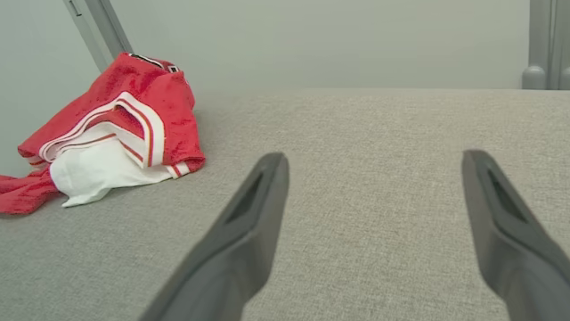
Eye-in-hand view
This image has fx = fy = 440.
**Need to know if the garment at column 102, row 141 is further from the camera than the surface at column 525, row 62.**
No.

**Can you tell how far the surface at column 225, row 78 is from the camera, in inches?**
43.7 in.

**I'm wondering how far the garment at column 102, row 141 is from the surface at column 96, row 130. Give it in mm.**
18 mm.

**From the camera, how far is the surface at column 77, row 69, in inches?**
41.2 in.

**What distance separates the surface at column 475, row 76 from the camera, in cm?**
79.0 cm.

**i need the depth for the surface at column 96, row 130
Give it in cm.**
49.7 cm.

